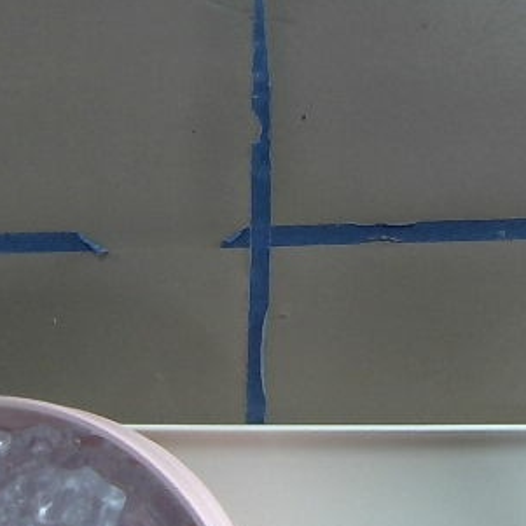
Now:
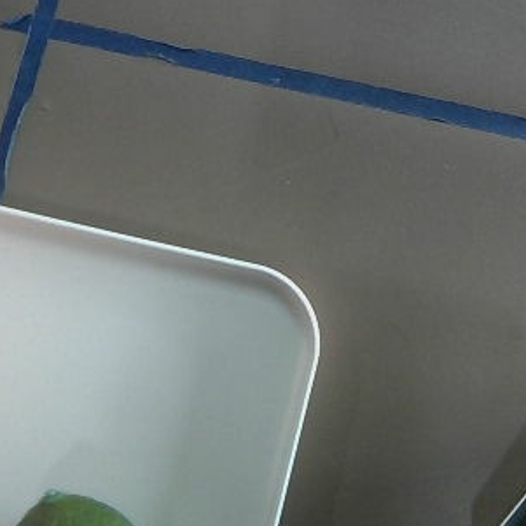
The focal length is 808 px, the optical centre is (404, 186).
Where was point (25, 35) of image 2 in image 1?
[247, 249]
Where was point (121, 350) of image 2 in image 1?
out of view
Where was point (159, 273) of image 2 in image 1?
[443, 455]
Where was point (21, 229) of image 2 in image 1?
[296, 443]
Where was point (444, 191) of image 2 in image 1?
out of view
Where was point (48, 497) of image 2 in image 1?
out of view
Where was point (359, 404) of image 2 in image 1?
out of view
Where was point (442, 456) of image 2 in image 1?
out of view
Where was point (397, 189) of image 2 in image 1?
out of view
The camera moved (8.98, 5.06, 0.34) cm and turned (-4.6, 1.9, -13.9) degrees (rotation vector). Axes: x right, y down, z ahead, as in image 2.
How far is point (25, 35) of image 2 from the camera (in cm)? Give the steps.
Match in image 1: (247, 249)
Lens distortion: small
Corrected for the turn = (247, 249) rotated by (4.6, -1.9, 13.9) degrees = (217, 142)
Disparity in x = 217 - 25 = 192 px
Pixels from centre = 217 - 404 = -187 px
Depth = (focal length * move right - pixels from centre * move ahead) / disparity = (808 * 8.98 - (-187) * 0.34) / 192 = (7255.84 - (-63.58)) / 192 = 7319.42 / 192 = 38.1 cm
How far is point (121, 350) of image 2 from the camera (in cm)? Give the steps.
Match in image 1: out of view, so can't triangulate
Estimated depth: about 36.0 cm
